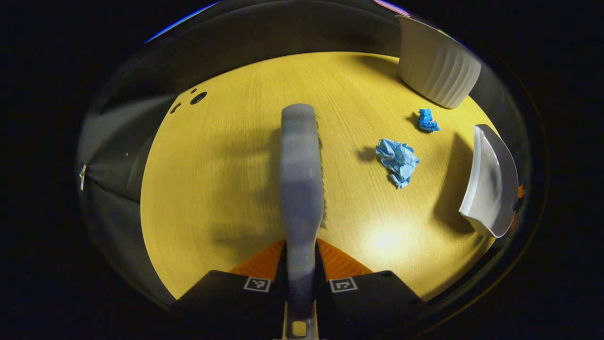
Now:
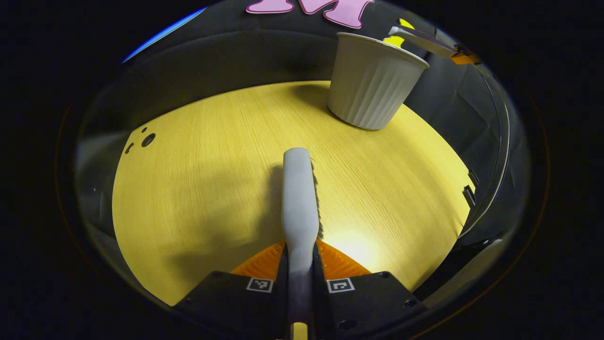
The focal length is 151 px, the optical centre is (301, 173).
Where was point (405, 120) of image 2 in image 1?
[465, 107]
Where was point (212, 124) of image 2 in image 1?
[278, 81]
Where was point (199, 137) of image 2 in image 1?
[264, 92]
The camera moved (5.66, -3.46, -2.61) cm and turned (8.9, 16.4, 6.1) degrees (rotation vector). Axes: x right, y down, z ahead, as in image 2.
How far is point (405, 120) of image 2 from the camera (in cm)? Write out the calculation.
Same point in image 1: (465, 107)
Lens distortion: too large to triangulate
Depth ≈ 36.8 cm
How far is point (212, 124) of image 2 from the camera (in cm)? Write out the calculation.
Same point in image 1: (278, 81)
Lens distortion: too large to triangulate
Depth ≈ 26.0 cm
